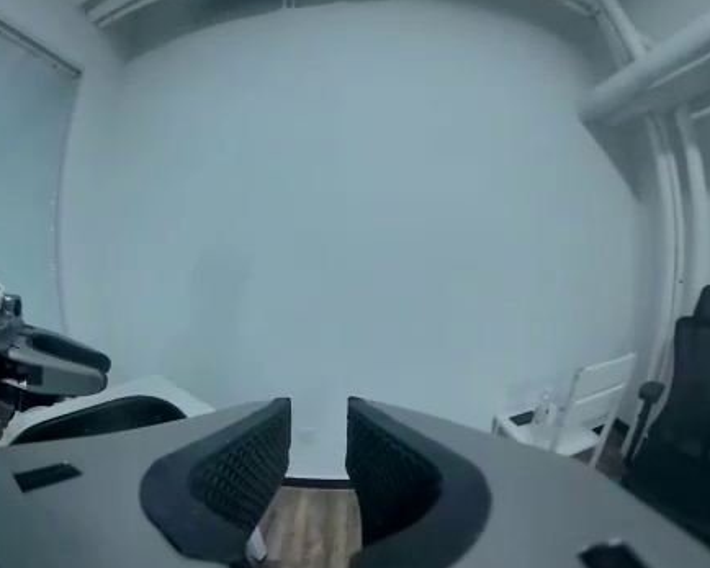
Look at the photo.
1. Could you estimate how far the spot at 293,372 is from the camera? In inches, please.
42.9 in
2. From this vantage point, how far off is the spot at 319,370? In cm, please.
109.5 cm
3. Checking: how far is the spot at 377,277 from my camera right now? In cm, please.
106.8 cm
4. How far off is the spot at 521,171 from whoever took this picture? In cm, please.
105.9 cm
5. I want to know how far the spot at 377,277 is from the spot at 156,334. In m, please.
1.159 m
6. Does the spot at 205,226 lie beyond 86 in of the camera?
no
